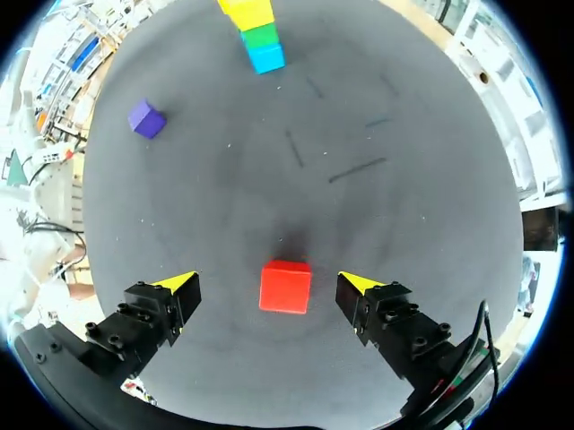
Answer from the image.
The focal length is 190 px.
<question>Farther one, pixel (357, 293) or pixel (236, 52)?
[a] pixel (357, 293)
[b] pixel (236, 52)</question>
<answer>[b]</answer>
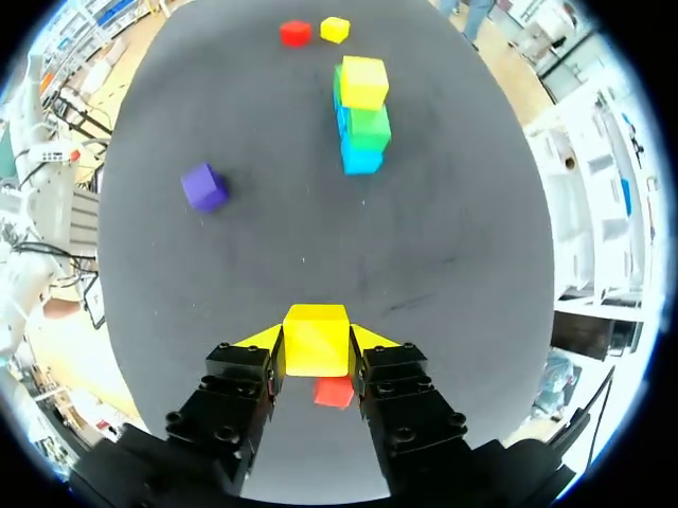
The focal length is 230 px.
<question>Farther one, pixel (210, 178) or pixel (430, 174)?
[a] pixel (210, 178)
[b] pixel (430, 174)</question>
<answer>[b]</answer>
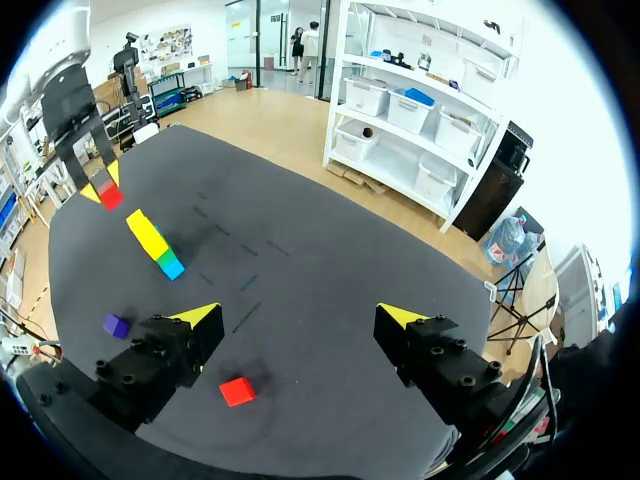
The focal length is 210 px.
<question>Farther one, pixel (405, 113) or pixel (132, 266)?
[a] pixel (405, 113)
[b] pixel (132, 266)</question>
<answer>[a]</answer>
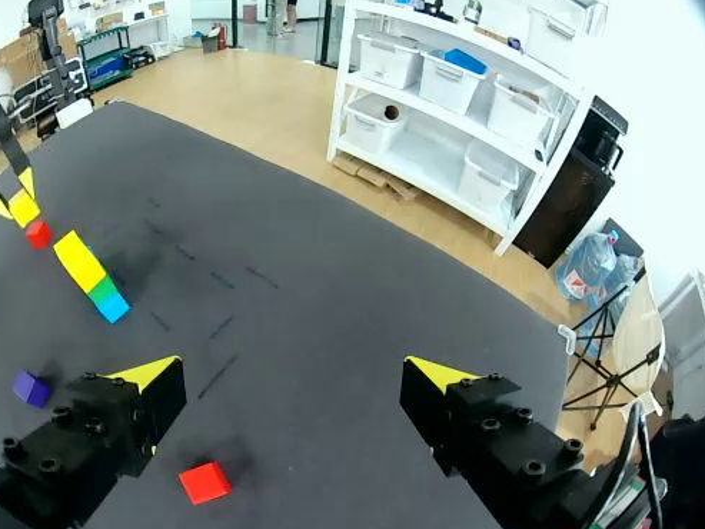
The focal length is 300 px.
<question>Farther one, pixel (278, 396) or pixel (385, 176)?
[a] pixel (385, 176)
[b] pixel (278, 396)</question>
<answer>[a]</answer>
